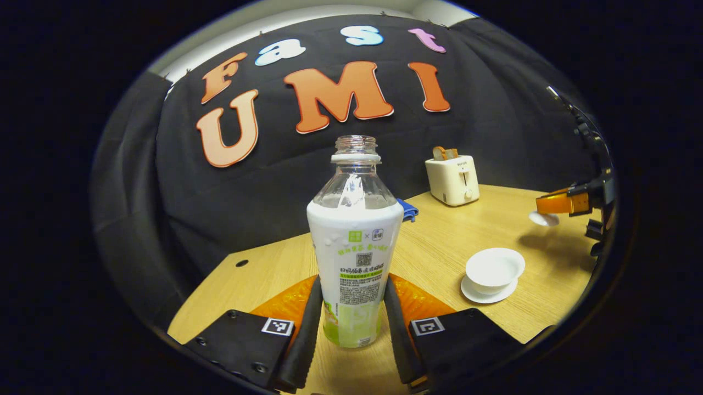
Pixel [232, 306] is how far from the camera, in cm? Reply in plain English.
Relative to the camera, pixel [232, 306] sits at a depth of 23.6 centimeters.
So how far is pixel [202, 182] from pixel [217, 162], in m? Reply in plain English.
The 3D distance between pixel [202, 182] and pixel [217, 162] comes to 0.107 meters.
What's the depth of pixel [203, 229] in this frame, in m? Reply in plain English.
From the lens, pixel [203, 229] is about 0.500 meters away.
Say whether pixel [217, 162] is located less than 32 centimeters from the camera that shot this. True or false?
false
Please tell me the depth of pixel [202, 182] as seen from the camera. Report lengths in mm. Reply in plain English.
The distance from the camera to pixel [202, 182] is 480 millimeters.
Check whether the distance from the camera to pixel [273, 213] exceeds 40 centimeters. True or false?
true
